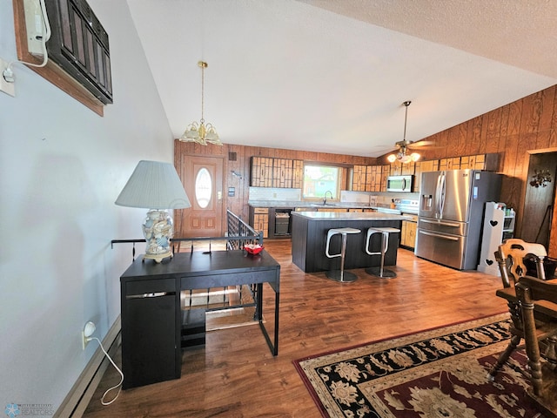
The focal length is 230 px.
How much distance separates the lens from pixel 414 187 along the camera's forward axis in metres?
5.55

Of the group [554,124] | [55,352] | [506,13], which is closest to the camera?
[55,352]

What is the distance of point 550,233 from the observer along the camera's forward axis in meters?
3.83

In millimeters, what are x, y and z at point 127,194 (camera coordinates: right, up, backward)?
(-930, 88, -1442)

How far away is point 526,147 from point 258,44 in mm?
4596

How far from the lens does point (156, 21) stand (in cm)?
229

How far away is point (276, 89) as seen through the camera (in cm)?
351

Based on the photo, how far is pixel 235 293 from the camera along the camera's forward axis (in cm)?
314

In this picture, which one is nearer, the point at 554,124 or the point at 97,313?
the point at 97,313

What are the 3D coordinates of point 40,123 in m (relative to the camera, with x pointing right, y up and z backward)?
(-1.07, 0.38, -1.05)

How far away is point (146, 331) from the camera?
58.1 inches

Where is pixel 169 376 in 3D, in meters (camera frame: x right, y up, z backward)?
(-0.73, -1.11, -1.56)

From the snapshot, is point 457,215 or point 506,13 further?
point 457,215

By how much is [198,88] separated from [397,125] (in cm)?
396

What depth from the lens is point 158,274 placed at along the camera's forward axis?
145 cm

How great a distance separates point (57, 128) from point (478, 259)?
560cm

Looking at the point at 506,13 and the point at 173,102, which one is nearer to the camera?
the point at 506,13

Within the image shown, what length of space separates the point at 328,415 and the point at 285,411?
0.82 feet

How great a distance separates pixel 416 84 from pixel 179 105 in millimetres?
3814

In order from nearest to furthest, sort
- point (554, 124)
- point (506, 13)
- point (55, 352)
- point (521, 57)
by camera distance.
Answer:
1. point (55, 352)
2. point (506, 13)
3. point (521, 57)
4. point (554, 124)

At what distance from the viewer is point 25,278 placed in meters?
0.98

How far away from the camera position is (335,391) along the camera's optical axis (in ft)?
4.97

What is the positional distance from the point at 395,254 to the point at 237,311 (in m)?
2.98
